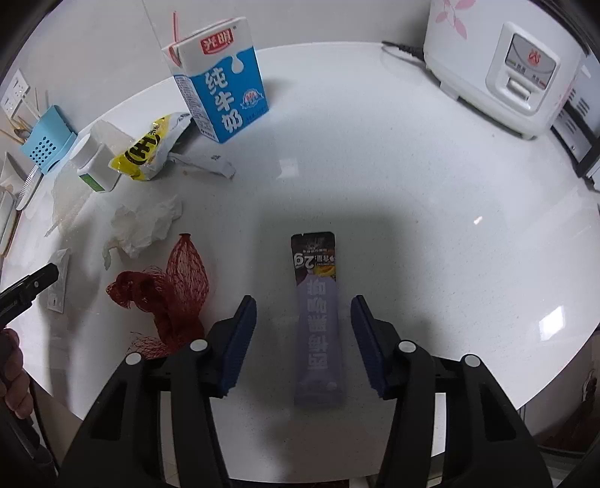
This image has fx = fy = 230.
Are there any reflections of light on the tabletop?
Yes, a few bright glare spots.
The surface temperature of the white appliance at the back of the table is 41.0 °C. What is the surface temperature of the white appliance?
41.0 °C
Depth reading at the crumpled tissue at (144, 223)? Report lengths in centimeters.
roughly 14.9 cm
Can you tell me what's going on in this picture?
A black two-fingered gripper is poised over a slim purple packet on a white table, with red netting, crumpled tissue, wrappers, a blue-and-white carton and a white appliance around it.
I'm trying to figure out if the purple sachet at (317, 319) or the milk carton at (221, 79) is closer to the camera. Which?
the purple sachet
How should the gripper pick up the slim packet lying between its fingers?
Close the fingers gently on its long sides so the packet isn't crushed or burst.
